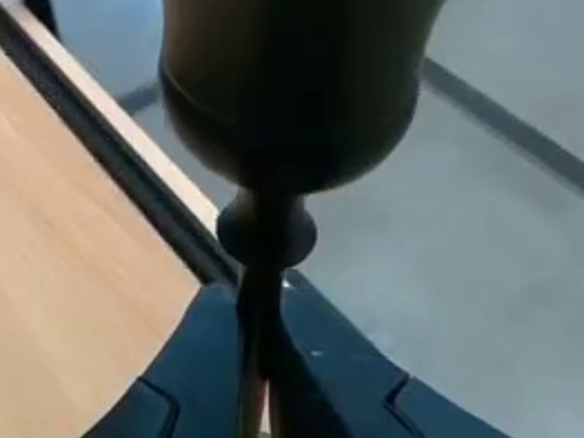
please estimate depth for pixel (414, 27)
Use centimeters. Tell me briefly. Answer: In this image, the depth of pixel (414, 27) is roughly 7.9 cm.
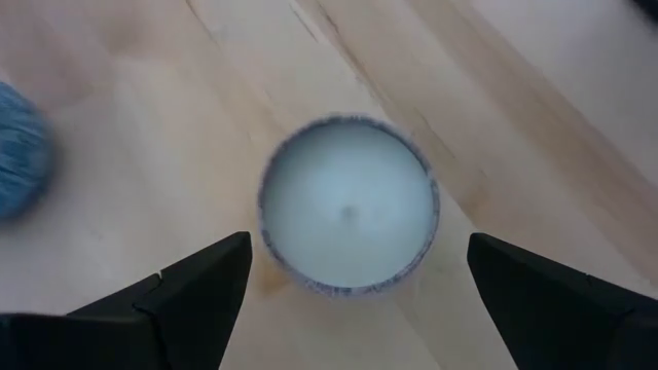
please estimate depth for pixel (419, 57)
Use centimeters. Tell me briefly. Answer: In this image, the depth of pixel (419, 57) is roughly 18.0 cm.
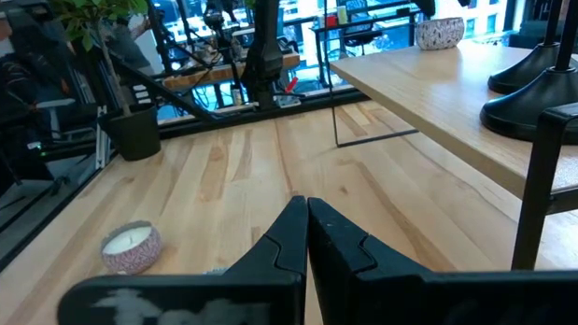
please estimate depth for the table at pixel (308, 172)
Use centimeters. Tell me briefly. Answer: In this image, the depth of the table at pixel (308, 172) is roughly 47.6 cm.
